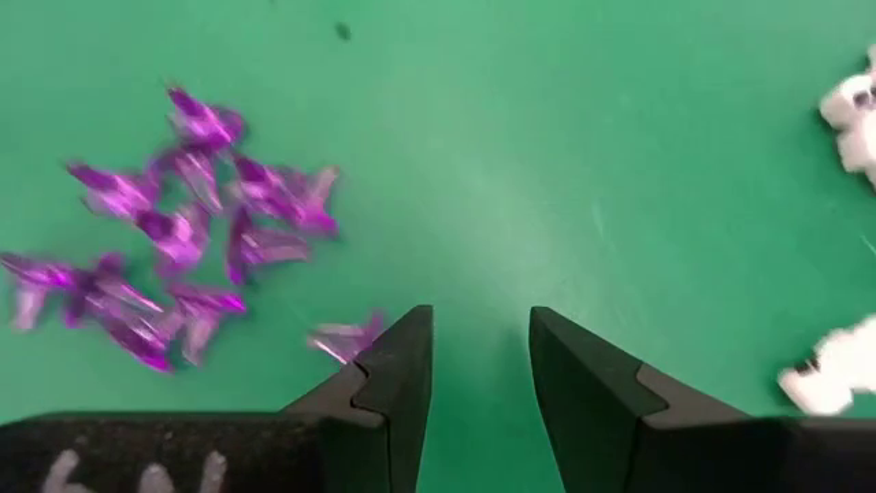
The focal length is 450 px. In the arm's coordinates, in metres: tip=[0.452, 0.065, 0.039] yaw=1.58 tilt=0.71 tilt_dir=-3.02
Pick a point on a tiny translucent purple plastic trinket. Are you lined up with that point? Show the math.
Tiny translucent purple plastic trinket: at (342, 340)
Spot straight below the gripper: (483, 335)
Gap right in the picture ≈ -0.040 m
Gap up in the picture ≈ -0.002 m
Picture right, in the arm's axes = (cos(yaw), sin(yaw)) = (cos(1.58), sin(1.58)) = (-0.009, 1.000)
Picture up, in the arm's axes = (-sin(yaw), cos(yaw)) = (-1.000, -0.009)
Move = gap right × picture right + gap up × picture up = -0.040 × (-0.009, 1.000) + (-0.002) × (-1.000, -0.009) = (0.002, -0.040) m
Target = tip + move = (0.452, 0.065) + (0.002, -0.040) = (0.454, 0.025) m
Length of the move = √(0.002² + (-0.040)²) = 0.040 m
Lined up (within 0.02 m)? 0.040 ≥ 0.02, so no
